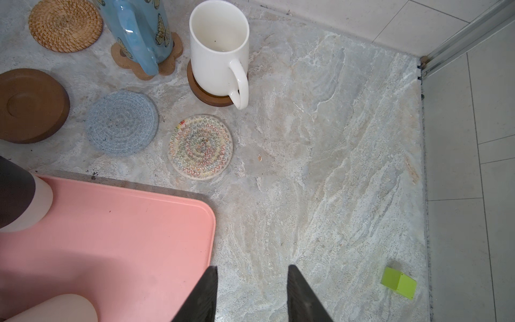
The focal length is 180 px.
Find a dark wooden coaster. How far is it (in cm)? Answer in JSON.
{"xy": [206, 96], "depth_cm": 31.6}
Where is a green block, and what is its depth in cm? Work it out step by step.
Pixel: (398, 283)
Edge pixels: (395, 291), (403, 273)
Span in pixels = sqrt((403 - 395)^2 + (291 - 273)^2) = 20 px
Physical span: about 3.1 cm
Depth = focal length * physical span / span in pixels = 180 * 3.1 / 20 = 27.9 cm
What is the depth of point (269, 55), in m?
0.37
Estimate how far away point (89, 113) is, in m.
0.29
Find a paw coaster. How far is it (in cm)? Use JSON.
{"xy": [122, 59], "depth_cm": 31.1}
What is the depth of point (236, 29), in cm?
27.2
